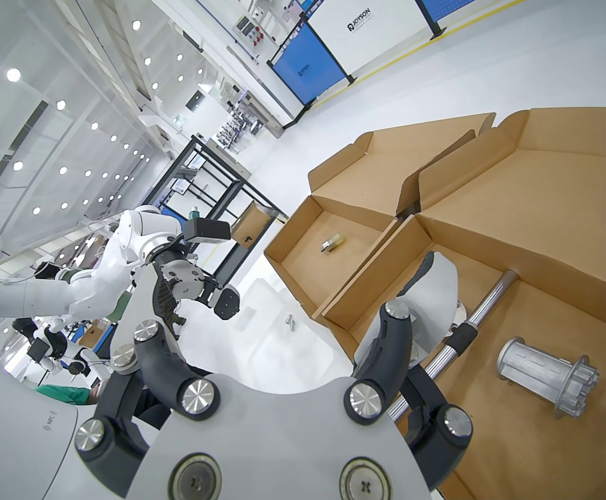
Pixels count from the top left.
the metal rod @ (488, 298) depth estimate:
0.247 m
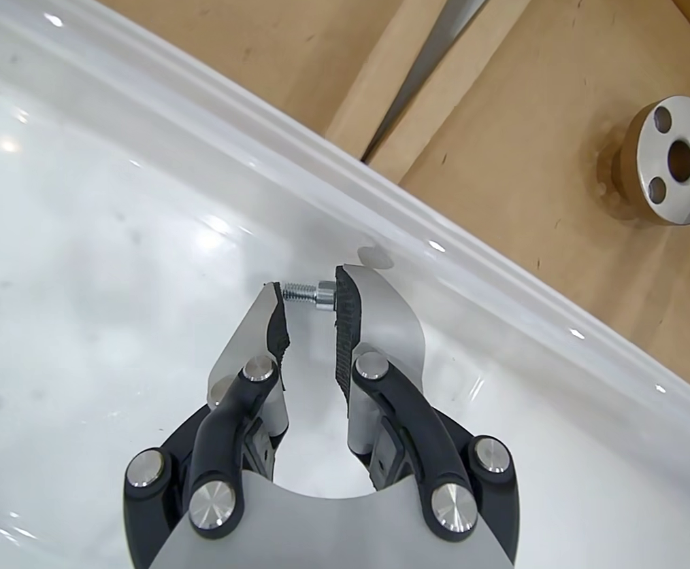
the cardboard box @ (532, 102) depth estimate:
0.148 m
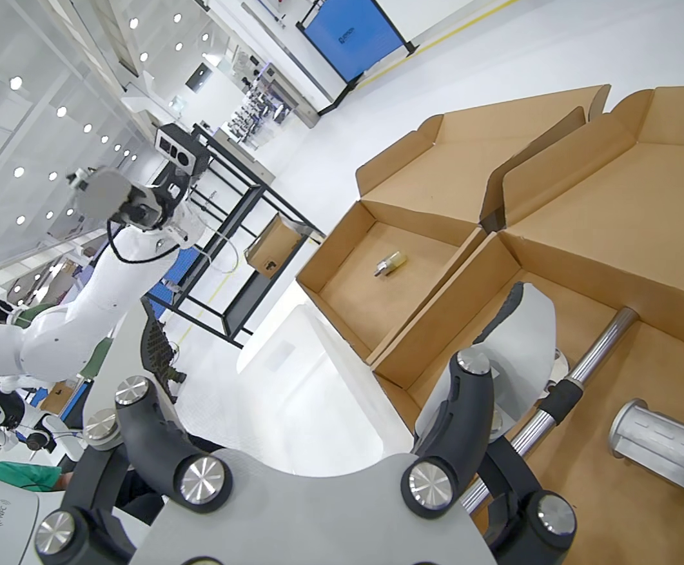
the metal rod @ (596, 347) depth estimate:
0.263 m
